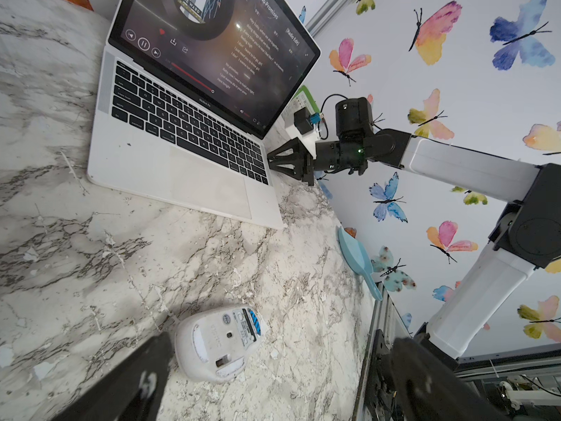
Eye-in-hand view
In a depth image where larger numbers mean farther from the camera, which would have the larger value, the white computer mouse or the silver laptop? the silver laptop
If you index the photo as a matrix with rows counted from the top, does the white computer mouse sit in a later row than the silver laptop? yes
